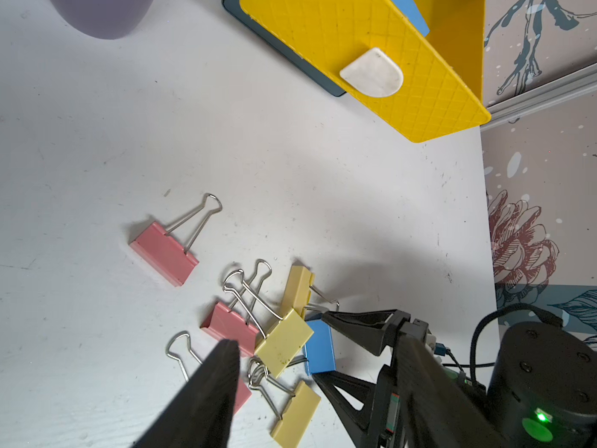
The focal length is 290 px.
Prompt: Suppose wrapping paper unrolled sideways across the frame reached the blue clip at x=317, y=349 first and the pink clip at x=155, y=246 second. Which edge, left or right, did it start at?
1) left
2) right
Response: 2

Prompt: Would pushing the pink clip at x=155, y=246 away from the blue clip at x=317, y=349 send it rightward in this image?
1) no
2) yes
Response: 1

